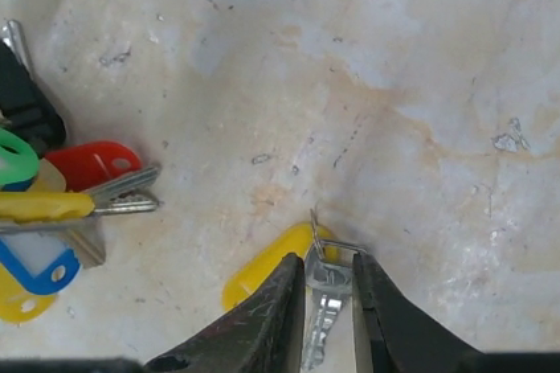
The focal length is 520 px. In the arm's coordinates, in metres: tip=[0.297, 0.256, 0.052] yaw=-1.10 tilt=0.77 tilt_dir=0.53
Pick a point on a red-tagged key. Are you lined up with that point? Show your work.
Red-tagged key: at (86, 165)
Spot straight below the gripper: (338, 240)
Gap right in the picture ≈ -0.086 m
Gap up in the picture ≈ 0.026 m
Picture right, in the arm's axes = (cos(yaw), sin(yaw)) = (cos(-1.10), sin(-1.10)) = (0.454, -0.891)
Picture up, in the arm's axes = (-sin(yaw), cos(yaw)) = (0.891, 0.454)
Move = gap right × picture right + gap up × picture up = -0.086 × (0.454, -0.891) + 0.026 × (0.891, 0.454) = (-0.016, 0.088) m
Target = tip + move = (0.297, 0.256) + (-0.016, 0.088) = (0.281, 0.344) m
Distance to move = √((-0.016)² + 0.088²) = 0.089 m
Lined up (within 0.02 m)? 0.089 ≥ 0.02, so no
